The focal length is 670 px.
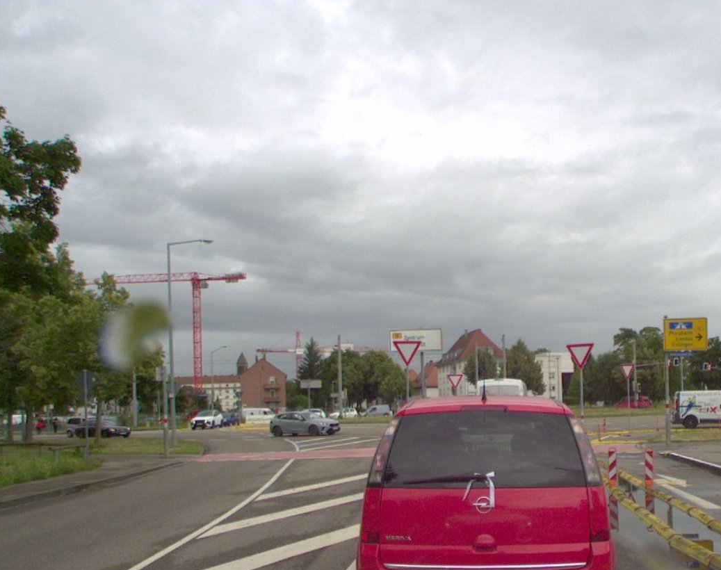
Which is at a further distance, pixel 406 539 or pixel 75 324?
pixel 75 324

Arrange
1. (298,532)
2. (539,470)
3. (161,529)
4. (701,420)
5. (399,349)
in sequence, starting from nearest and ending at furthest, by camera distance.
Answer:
(539,470) < (298,532) < (161,529) < (399,349) < (701,420)

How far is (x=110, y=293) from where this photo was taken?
38.4m

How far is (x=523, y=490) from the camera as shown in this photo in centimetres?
377

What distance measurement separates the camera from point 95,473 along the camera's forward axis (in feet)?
65.0

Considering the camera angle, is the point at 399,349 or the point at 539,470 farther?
the point at 399,349

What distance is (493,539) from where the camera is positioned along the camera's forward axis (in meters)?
3.69

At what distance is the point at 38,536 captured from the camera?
32.0 feet

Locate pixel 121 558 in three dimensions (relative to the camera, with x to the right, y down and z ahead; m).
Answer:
(-2.53, 2.98, 7.62)

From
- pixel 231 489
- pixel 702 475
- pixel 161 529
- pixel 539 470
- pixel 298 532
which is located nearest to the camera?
pixel 539 470

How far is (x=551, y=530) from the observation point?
12.2ft

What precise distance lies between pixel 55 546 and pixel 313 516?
316 cm

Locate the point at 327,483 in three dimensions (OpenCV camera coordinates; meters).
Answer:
(-0.60, 4.09, 14.02)

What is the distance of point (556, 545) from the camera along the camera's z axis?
3671 millimetres

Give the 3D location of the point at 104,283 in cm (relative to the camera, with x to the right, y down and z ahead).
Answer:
(-1237, 25, 3791)

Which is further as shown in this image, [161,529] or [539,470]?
[161,529]

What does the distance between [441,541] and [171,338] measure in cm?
3147

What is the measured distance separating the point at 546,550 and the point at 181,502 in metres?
10.2

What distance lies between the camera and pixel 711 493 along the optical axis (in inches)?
389

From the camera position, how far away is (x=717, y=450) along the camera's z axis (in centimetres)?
1784

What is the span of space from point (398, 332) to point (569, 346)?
22.1ft

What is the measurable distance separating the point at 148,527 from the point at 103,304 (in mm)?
30315

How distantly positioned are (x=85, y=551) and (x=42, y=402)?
118 ft
